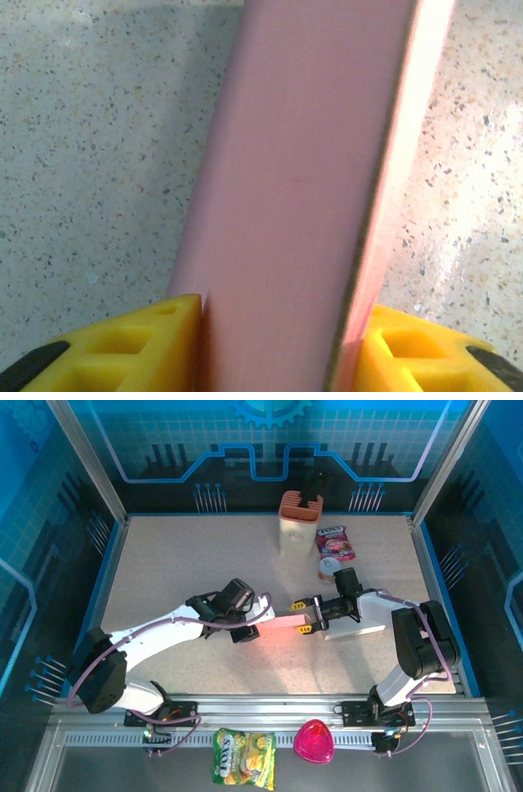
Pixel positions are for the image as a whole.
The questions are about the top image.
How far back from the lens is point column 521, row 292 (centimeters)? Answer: 16.4
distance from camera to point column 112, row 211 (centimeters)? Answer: 19.8
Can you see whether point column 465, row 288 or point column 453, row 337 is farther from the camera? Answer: point column 465, row 288
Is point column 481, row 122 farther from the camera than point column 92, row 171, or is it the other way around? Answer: point column 92, row 171
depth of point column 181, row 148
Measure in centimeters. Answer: 19.4
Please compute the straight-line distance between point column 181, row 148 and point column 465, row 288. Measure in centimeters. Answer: 17.8
